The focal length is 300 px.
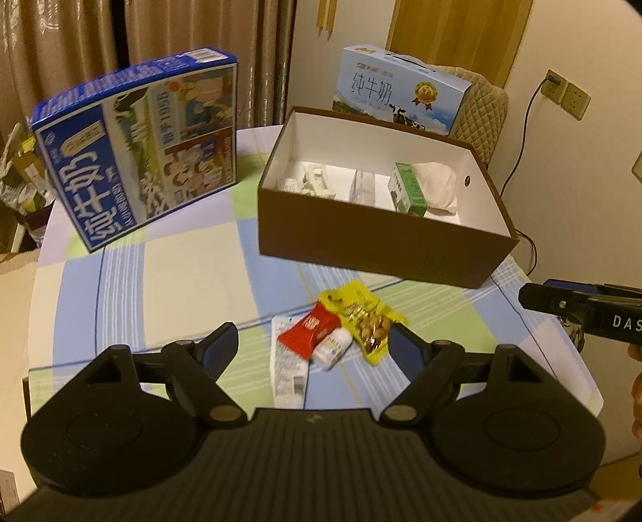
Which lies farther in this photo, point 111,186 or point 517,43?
point 517,43

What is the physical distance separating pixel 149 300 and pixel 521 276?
1.978ft

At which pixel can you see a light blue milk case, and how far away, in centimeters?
(401,92), 52.9 centimeters

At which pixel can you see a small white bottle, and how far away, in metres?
(332, 346), 0.315 metres

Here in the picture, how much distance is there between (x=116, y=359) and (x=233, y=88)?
38.9 centimetres

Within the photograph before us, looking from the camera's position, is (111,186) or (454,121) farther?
(454,121)

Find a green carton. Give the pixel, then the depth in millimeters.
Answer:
(409, 189), 458 millimeters

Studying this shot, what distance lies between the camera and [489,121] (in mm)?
776

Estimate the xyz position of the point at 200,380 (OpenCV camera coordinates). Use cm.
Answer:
(-3.2, 3.5, 7.4)

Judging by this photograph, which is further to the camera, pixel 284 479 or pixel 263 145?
pixel 263 145

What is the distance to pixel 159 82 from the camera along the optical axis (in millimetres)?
280

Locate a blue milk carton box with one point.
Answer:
(141, 145)

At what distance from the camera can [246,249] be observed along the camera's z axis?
41.5cm

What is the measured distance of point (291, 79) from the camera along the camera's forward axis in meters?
1.285

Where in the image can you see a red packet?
(309, 331)

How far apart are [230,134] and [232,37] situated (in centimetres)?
110.5

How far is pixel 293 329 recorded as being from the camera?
0.328m

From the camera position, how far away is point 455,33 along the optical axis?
57.0 cm

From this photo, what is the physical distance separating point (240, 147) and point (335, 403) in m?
0.509

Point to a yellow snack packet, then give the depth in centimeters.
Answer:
[363, 317], 35.4 centimeters

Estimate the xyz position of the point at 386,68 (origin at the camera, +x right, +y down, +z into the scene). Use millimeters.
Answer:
(149, -379, 510)

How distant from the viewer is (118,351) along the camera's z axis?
0.274 feet

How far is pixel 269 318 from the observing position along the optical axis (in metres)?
0.355
